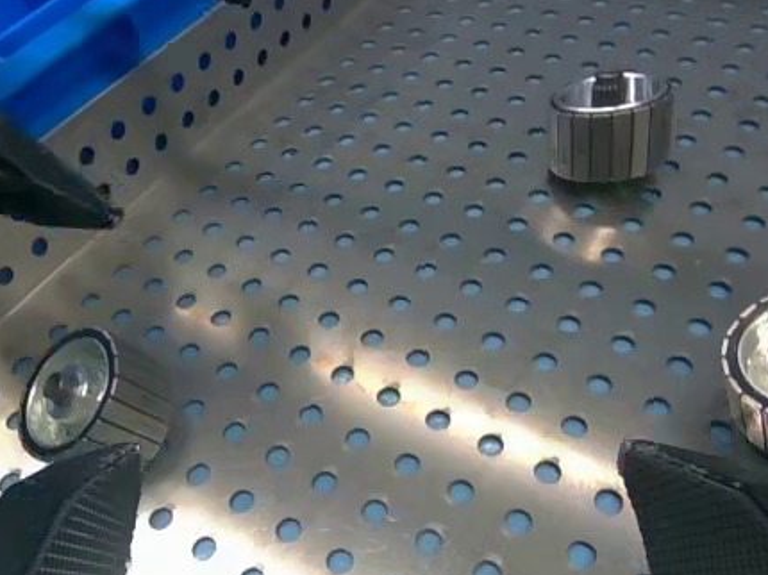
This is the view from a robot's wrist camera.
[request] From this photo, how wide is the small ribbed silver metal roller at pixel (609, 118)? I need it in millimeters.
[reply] 37 mm
